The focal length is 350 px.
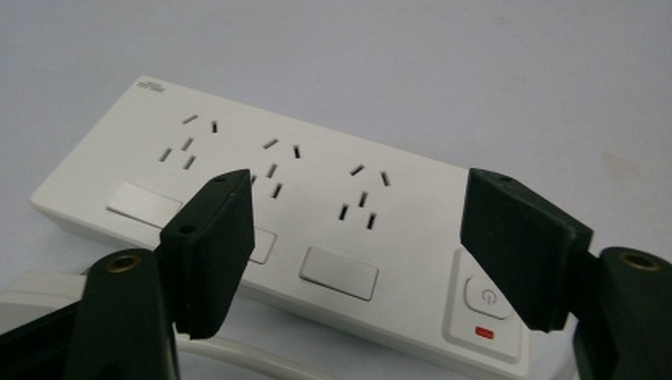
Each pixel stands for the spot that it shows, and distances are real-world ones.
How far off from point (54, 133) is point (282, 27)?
0.16m

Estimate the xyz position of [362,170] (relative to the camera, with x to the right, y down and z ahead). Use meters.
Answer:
(0.012, -0.010, 0.164)

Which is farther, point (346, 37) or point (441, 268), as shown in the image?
point (346, 37)

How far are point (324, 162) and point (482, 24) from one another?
0.657 ft

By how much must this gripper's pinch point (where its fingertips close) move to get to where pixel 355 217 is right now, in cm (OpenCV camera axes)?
(-0.1, 0.5, 3.8)

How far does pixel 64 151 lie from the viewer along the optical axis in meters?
0.19

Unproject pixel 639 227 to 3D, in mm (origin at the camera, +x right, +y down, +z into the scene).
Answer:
(165, 20, 186)

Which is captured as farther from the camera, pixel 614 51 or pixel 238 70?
pixel 614 51

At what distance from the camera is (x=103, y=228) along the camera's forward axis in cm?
14.4

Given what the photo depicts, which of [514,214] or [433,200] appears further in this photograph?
[433,200]

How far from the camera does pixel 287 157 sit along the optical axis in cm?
16.6

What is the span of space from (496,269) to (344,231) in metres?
0.07

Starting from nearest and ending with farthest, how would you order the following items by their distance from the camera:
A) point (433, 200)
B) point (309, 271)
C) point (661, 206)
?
point (309, 271)
point (433, 200)
point (661, 206)

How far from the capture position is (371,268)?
0.14m

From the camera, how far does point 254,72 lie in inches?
9.07

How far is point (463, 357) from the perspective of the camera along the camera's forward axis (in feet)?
0.41

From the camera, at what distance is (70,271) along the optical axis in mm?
158

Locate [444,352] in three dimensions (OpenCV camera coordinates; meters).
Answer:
(0.040, 0.060, 0.127)

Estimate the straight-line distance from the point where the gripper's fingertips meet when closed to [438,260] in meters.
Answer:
0.05

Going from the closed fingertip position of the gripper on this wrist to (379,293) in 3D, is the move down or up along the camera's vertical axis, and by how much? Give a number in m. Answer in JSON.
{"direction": "down", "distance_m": 0.033}

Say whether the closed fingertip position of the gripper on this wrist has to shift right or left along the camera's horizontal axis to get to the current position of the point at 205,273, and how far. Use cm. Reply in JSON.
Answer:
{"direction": "left", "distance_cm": 3.7}

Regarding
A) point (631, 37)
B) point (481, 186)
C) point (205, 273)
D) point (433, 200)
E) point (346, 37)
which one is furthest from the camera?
point (631, 37)

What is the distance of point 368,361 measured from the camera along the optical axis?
0.480ft

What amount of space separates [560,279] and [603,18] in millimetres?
320

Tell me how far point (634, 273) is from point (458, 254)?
8.0 cm

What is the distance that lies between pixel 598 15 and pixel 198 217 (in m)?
0.36

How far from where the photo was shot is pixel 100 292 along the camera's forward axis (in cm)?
6.1
